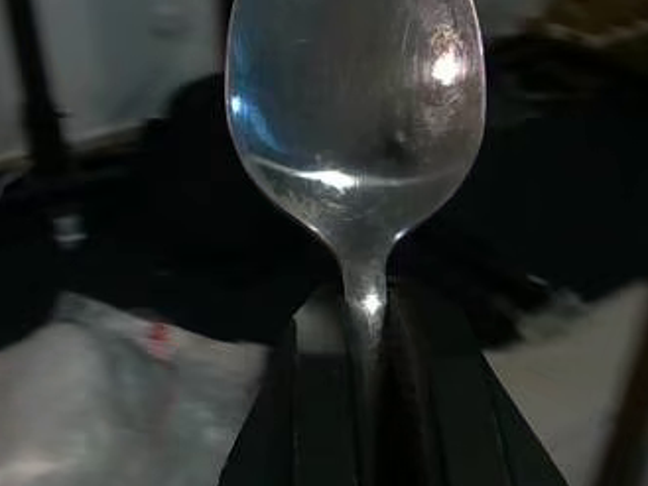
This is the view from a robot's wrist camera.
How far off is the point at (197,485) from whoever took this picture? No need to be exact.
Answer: The depth is 96 cm.
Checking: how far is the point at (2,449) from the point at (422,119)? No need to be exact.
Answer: Best guess: 80 cm.
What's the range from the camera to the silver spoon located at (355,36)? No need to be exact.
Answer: Maybe 12 cm.
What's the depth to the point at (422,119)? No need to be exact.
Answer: It's about 12 cm away.
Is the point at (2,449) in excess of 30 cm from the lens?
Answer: yes
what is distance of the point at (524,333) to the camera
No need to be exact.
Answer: 124 cm from the camera.
